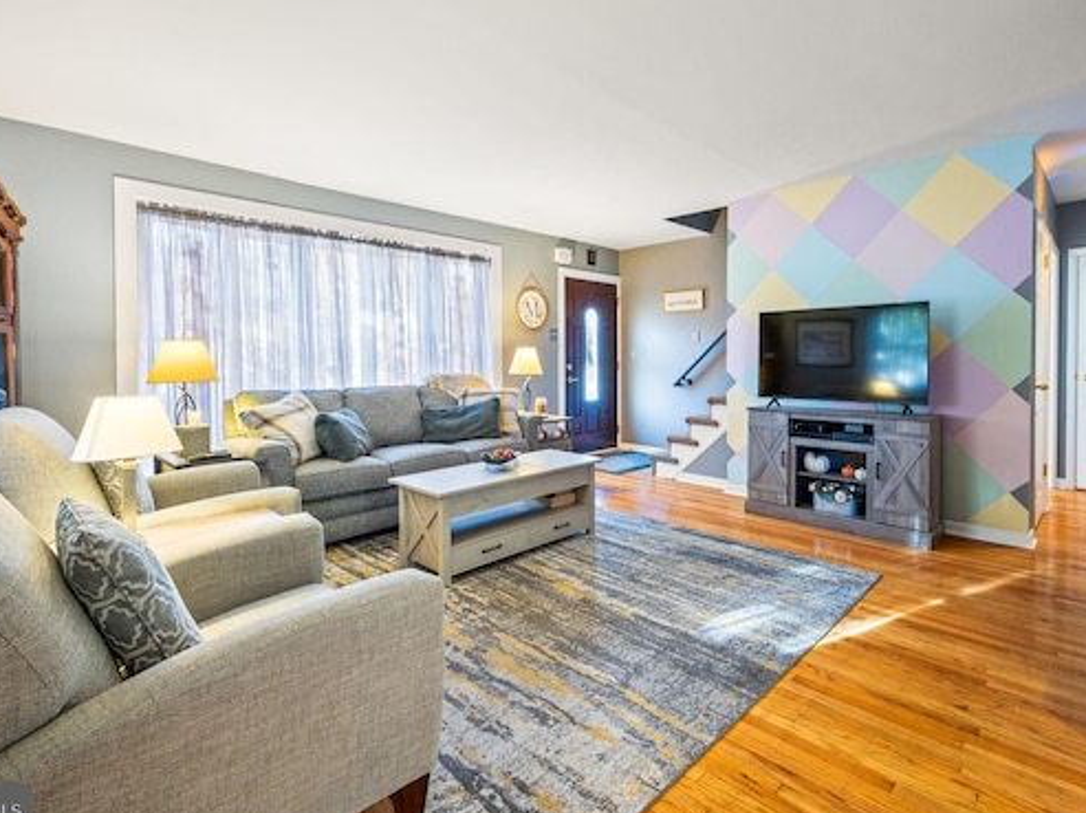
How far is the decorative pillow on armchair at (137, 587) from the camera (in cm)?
109.1
